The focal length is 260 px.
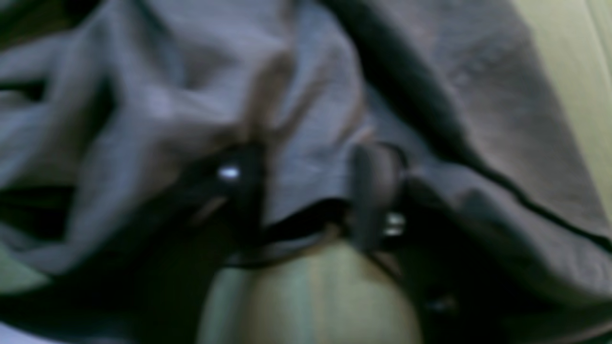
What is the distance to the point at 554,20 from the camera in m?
0.144

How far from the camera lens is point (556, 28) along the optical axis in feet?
0.471

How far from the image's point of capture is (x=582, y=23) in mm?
147

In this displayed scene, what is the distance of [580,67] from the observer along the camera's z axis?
0.465ft

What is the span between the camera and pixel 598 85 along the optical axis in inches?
5.58

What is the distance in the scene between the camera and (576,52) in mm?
143

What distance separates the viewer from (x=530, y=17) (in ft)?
0.465
